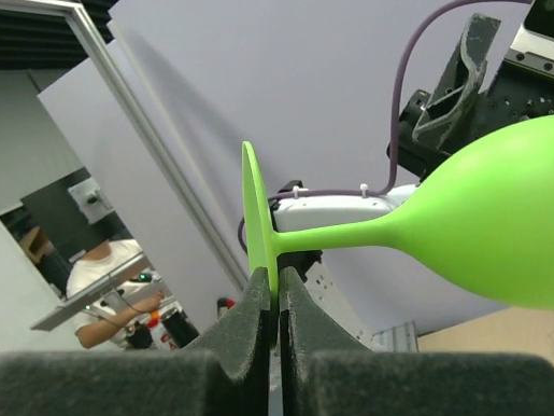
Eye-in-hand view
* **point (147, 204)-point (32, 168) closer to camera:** point (147, 204)
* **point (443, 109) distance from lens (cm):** 29.0
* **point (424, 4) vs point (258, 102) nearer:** point (424, 4)
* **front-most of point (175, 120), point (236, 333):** point (236, 333)
